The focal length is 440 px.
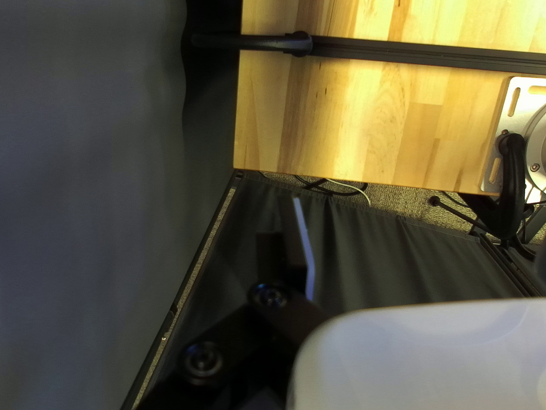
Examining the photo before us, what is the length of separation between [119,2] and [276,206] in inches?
25.51

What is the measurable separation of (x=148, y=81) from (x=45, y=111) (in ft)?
0.637

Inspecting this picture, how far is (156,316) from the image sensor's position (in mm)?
653

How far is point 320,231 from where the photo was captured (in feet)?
3.493

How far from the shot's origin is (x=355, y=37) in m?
0.475

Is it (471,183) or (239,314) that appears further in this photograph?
(471,183)

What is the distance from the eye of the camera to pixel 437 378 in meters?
0.067

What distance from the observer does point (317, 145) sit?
0.521 m

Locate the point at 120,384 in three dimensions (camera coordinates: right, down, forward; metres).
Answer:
(-0.199, 0.233, 0.557)

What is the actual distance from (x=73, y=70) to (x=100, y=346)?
299 mm

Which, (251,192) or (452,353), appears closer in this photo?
(452,353)

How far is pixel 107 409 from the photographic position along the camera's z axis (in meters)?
0.530

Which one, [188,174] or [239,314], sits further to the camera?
[188,174]

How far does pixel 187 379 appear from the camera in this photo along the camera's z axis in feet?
0.289

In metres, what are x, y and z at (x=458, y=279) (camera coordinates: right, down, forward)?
(0.414, 0.167, 1.020)

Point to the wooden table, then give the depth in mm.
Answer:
[375,118], 504 mm

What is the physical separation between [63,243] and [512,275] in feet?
3.386

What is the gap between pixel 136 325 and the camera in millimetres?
580
